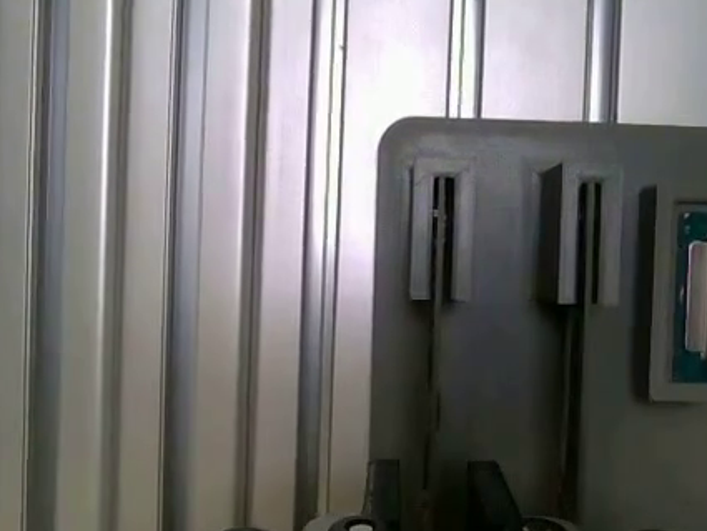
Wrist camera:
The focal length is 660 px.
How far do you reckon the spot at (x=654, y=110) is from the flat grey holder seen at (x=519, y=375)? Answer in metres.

0.086 m

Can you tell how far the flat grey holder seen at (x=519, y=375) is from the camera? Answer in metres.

0.180 m

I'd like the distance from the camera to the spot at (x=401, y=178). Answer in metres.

0.183 m

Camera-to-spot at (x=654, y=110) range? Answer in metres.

0.187 m

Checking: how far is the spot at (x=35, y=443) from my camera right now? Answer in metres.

0.196 m

